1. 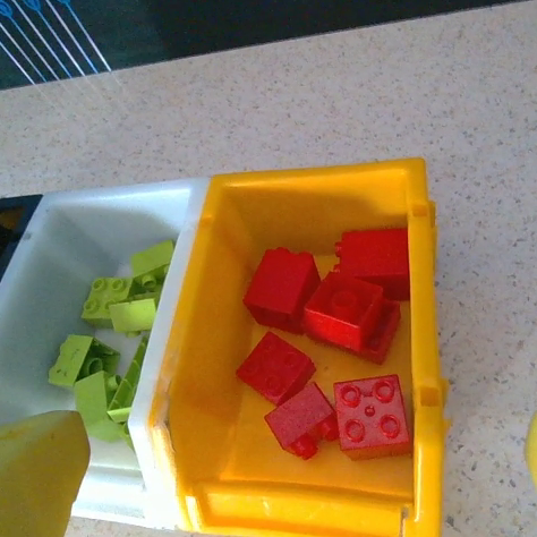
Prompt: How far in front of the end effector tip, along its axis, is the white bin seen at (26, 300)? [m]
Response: The white bin seen at (26, 300) is 0.156 m ahead.

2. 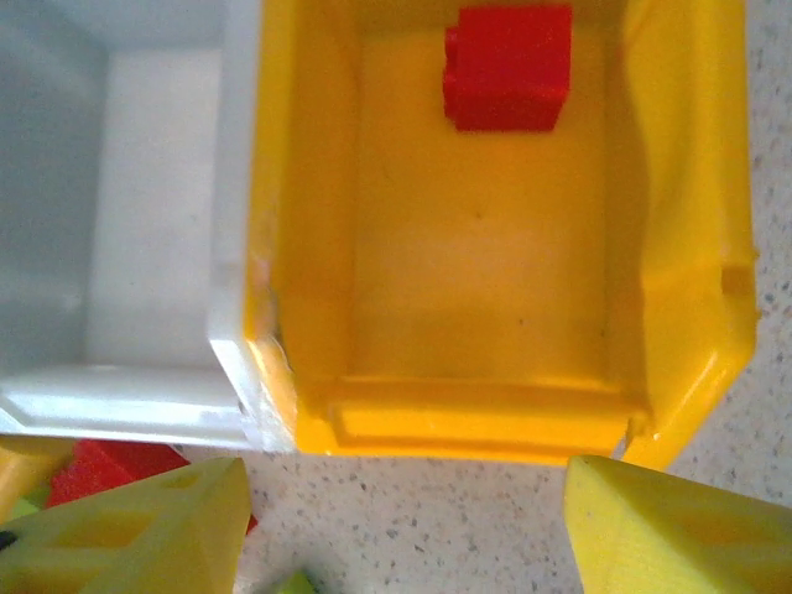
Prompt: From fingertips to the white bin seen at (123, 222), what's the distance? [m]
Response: The white bin seen at (123, 222) is 0.187 m away.

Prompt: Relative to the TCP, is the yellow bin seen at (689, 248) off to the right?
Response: yes

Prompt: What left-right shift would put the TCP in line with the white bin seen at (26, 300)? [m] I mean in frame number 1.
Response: About 0.163 m to the left, I think.

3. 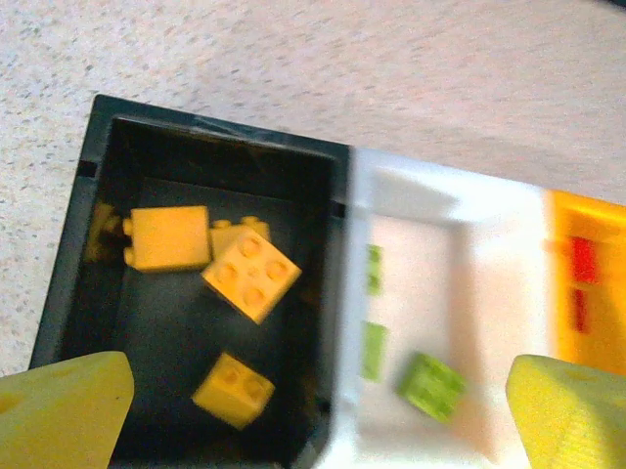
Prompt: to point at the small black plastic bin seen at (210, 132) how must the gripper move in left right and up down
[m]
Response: Slide 0.050 m to the left and 0.035 m up.

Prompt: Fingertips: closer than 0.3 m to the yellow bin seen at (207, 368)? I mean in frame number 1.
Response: yes

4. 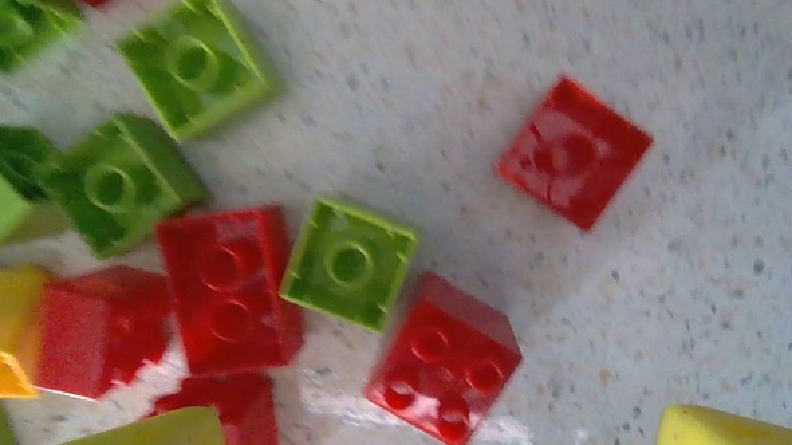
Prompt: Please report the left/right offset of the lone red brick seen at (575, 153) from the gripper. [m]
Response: Roughly 0.038 m to the right for the lone red brick seen at (575, 153).

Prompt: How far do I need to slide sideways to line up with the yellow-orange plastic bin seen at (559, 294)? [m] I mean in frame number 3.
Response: Looks like 0.134 m to the right.

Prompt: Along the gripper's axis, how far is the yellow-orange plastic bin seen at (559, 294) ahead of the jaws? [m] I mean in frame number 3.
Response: Around 0.106 m forward.

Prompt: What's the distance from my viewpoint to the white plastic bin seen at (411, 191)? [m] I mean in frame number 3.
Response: The camera is 0.215 m from the white plastic bin seen at (411, 191).

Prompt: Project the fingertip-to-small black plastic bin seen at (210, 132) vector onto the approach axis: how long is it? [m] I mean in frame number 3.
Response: About 0.107 m along the axis.

